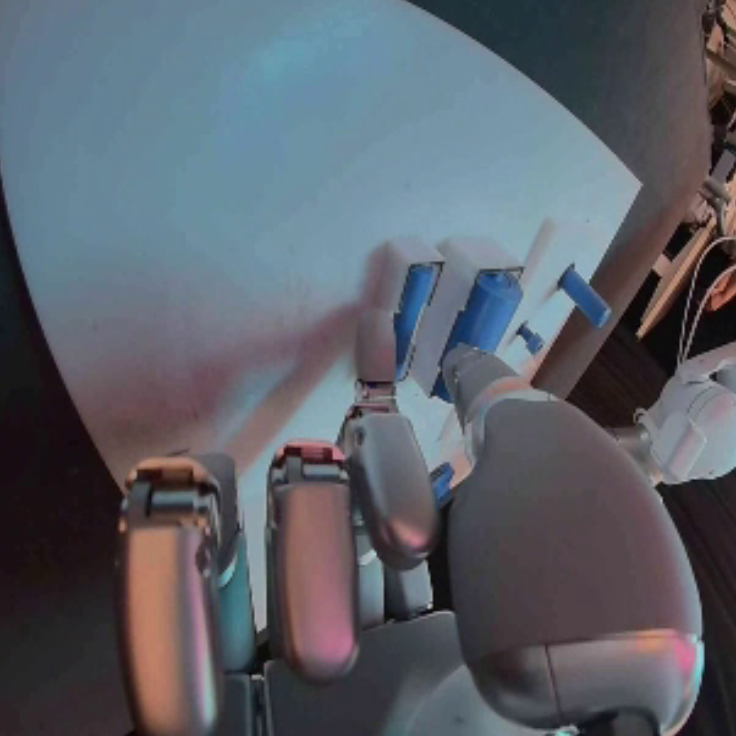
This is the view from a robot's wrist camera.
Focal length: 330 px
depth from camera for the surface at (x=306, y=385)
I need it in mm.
140
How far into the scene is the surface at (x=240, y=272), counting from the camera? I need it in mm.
95
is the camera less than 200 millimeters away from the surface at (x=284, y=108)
Yes.
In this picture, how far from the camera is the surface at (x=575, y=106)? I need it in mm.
128
